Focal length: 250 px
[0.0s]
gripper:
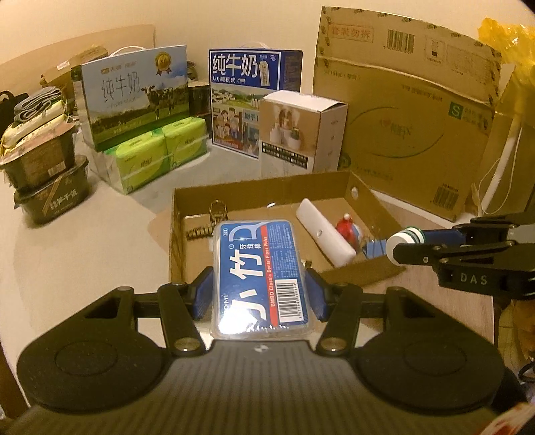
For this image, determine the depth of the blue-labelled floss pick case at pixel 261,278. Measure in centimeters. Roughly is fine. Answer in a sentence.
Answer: The camera sees the blue-labelled floss pick case at pixel 261,278 at a depth of 14 centimeters.
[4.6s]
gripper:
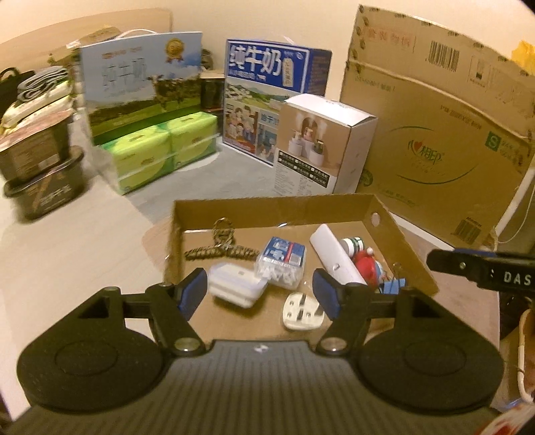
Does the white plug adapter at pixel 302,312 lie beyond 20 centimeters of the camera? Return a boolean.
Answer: true
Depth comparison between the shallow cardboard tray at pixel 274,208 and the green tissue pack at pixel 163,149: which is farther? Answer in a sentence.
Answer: Comparing the green tissue pack at pixel 163,149 and the shallow cardboard tray at pixel 274,208, the more distant object is the green tissue pack.
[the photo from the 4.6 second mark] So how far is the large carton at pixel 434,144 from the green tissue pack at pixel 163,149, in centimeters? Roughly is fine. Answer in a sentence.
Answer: The segment joining the large carton at pixel 434,144 and the green tissue pack at pixel 163,149 has a length of 52 centimeters.
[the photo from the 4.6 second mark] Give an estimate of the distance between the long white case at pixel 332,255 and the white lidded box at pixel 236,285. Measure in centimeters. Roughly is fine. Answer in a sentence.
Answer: As the crow flies, the long white case at pixel 332,255 to the white lidded box at pixel 236,285 is 15 centimeters.
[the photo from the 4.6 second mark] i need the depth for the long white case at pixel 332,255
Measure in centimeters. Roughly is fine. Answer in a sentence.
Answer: The depth of the long white case at pixel 332,255 is 34 centimeters.
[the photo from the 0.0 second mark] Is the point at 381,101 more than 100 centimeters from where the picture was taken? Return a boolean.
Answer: false
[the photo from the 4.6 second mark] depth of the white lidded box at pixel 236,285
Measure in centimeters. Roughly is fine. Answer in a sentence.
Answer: The image puts the white lidded box at pixel 236,285 at a depth of 26 centimeters.
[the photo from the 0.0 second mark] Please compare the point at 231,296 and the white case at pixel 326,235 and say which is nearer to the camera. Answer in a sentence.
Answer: Between the point at 231,296 and the white case at pixel 326,235, the one closer to the camera is the point at 231,296.
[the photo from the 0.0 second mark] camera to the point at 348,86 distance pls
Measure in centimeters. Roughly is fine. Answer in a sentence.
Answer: Along the camera's viewing axis, the point at 348,86 is 45 centimeters out.
